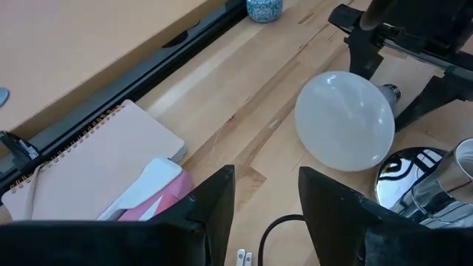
Reading the picture like a line of English text, which of the spiral notebook or the lightbulb would you reach first?
=> The spiral notebook
Answer false or true: the lightbulb is to the right of the spiral notebook.
=> True
